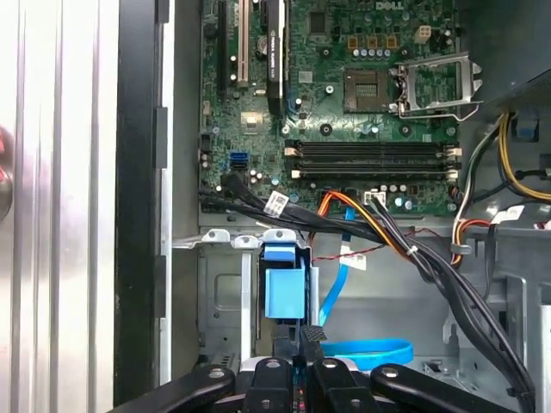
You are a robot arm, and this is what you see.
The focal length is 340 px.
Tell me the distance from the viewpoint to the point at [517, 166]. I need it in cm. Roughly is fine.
approximately 33 cm

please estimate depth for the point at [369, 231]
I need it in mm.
approximately 274 mm

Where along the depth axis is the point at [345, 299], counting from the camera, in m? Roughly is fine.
approximately 0.34 m

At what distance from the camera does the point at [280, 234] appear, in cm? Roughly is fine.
approximately 18 cm

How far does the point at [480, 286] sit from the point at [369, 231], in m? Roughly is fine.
approximately 0.09 m

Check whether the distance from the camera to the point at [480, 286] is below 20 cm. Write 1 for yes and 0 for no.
0

